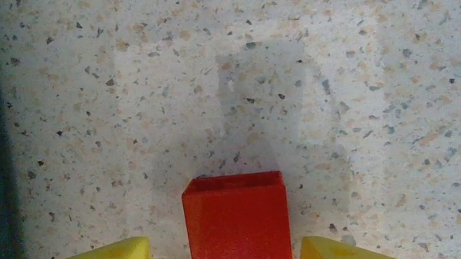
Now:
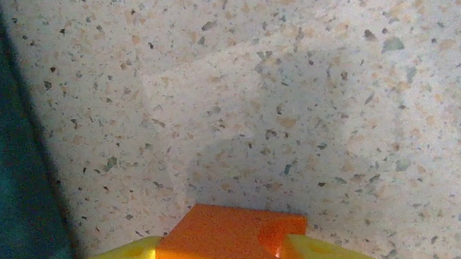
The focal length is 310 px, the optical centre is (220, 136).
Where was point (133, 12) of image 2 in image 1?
[135, 141]
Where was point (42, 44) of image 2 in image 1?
[34, 137]
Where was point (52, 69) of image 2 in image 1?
[40, 162]
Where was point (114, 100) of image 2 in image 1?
[97, 209]
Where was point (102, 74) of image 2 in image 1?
[91, 184]
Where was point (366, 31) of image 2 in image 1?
[331, 224]
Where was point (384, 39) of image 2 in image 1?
[342, 234]
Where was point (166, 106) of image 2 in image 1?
[146, 230]
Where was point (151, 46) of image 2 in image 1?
[146, 177]
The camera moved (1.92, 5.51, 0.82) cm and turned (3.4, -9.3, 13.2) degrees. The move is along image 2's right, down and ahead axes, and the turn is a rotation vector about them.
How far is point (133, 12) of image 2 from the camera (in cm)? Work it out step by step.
Same point in image 1: (135, 141)
Lens distortion: small
Corrected for the turn = (135, 141) rotated by (-3.4, 9.3, -13.2) degrees = (192, 172)
Shift in y = 172 - 12 = 160 px
Pixels from centre = 172 - 136 = 36 px
Depth = (focal length * move down - pixels from centre * move ahead) / shift = (310 * 5.51 - 36 * 0.82) / 160 = (1708.1 - 29.52) / 160 = 1678.58 / 160 = 10.5 cm
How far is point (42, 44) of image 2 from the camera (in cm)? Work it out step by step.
Same point in image 1: (34, 137)
Lens distortion: small
Corrected for the turn = (34, 137) rotated by (-3.4, 9.3, -13.2) degrees = (102, 188)
Shift in y = 188 - 44 = 144 px
Pixels from centre = 188 - 136 = 52 px
Depth = (focal length * move down - pixels from centre * move ahead) / shift = (310 * 5.51 - 52 * 0.82) / 144 = (1708.1 - 42.64) / 144 = 1665.46 / 144 = 11.6 cm
